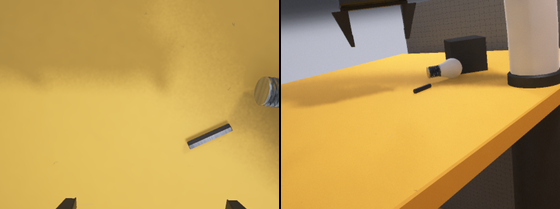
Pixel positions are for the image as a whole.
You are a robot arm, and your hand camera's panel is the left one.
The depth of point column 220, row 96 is 23.5 cm.
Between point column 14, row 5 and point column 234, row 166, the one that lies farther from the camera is point column 234, row 166.
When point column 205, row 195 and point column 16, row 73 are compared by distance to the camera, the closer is point column 16, row 73.
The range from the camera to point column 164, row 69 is 22.5 cm.
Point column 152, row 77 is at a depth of 22.7 cm.
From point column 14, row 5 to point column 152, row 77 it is 13.0 cm.
